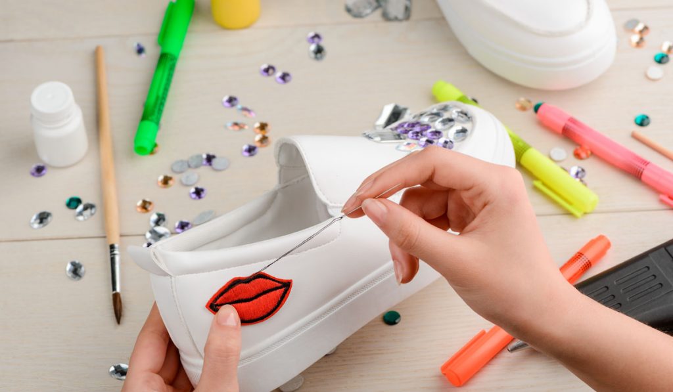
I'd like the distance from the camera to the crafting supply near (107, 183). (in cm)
I'd estimate 75.9 cm.

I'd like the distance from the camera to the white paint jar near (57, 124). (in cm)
I'd estimate 74.8 cm.

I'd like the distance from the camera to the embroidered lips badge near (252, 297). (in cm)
I'd estimate 63.6 cm.

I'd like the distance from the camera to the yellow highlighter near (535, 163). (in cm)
I'd estimate 76.0 cm.

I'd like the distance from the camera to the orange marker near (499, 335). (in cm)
I'd estimate 68.8 cm.

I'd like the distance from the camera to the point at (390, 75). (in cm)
I'd estimate 82.6 cm.

